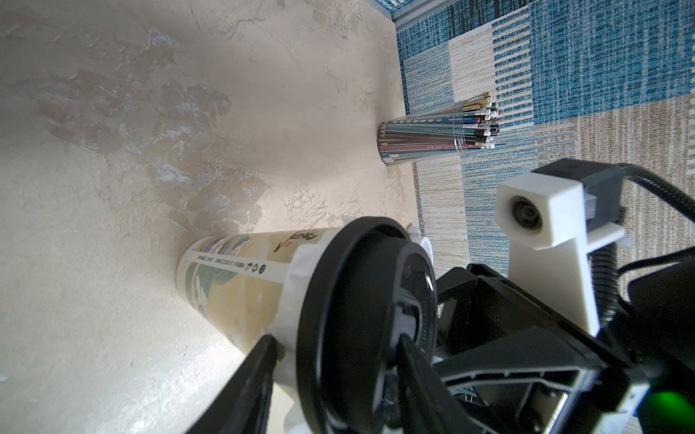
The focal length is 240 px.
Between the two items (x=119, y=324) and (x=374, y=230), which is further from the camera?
(x=119, y=324)

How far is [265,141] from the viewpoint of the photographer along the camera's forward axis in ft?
0.91

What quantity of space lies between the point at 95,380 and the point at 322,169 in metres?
0.29

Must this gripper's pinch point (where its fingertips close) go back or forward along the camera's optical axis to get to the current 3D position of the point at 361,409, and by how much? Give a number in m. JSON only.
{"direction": "back", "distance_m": 0.020}

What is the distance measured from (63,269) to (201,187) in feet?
0.33

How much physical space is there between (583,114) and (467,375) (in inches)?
23.03

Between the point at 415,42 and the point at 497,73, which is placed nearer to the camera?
the point at 497,73

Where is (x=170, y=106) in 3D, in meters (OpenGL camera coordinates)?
(-0.138, 0.081, -0.203)

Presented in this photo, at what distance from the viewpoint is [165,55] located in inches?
7.94

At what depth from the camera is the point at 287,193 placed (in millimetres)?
301

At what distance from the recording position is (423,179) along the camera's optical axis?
26.72 inches

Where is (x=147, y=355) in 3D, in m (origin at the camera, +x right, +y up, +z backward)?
(-0.143, -0.104, -0.185)

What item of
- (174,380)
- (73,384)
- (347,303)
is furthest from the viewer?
(174,380)

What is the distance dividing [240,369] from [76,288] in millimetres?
162

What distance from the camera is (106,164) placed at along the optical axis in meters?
0.17

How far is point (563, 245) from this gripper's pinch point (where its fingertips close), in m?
0.14

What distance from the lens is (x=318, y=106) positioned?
34.9 centimetres

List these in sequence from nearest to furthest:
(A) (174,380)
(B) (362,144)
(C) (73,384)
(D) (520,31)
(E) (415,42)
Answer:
(C) (73,384), (A) (174,380), (B) (362,144), (D) (520,31), (E) (415,42)

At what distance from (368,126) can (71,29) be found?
0.38m

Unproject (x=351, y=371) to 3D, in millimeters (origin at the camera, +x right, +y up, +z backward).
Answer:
(5, -48, -77)

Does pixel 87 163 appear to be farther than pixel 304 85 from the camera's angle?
No

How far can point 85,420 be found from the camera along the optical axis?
0.521 feet

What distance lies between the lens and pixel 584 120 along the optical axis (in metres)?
0.46

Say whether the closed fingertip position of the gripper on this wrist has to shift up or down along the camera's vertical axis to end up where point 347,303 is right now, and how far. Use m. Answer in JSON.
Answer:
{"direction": "up", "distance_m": 0.020}

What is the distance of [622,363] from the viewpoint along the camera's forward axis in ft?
0.38

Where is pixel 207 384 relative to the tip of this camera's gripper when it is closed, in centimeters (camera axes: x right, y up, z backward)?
(-11.4, -9.5, -12.2)

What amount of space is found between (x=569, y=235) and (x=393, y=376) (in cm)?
11.8
